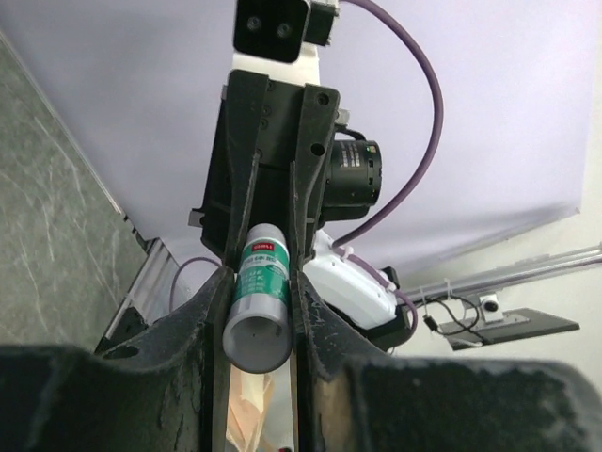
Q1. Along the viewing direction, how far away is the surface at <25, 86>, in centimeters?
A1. Roughly 60.5 centimeters from the viewpoint.

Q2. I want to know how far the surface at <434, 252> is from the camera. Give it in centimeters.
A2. The camera is 91.6 centimeters from the surface at <434, 252>.

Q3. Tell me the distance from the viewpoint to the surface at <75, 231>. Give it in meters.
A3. About 0.621 meters from the camera.

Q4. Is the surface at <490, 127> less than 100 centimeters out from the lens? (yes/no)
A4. yes

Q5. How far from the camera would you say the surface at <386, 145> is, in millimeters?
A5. Its depth is about 754 millimeters.

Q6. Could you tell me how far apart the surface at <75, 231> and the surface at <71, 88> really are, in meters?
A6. That's roughly 0.254 meters.

